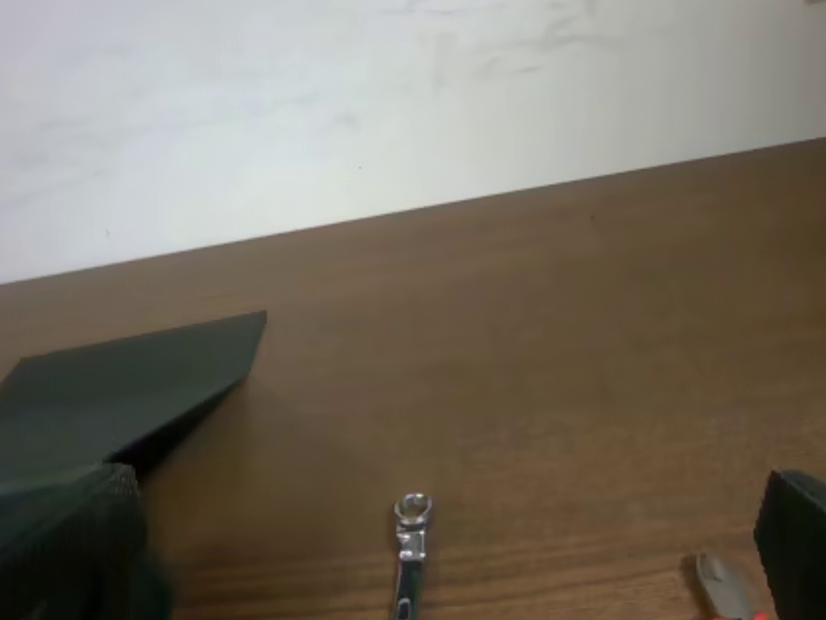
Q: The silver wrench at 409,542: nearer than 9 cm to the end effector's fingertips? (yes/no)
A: no
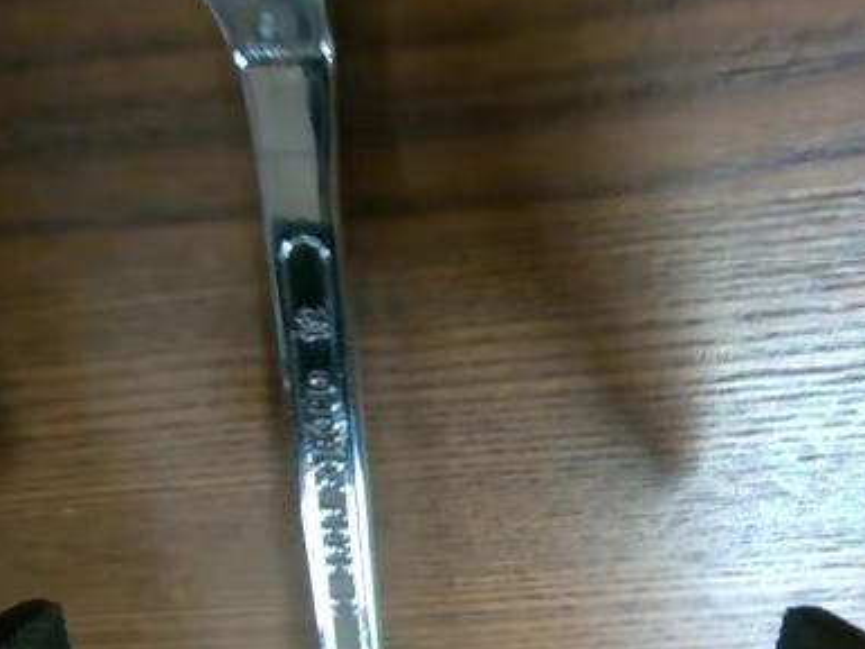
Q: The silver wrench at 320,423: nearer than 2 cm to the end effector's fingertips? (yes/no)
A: no
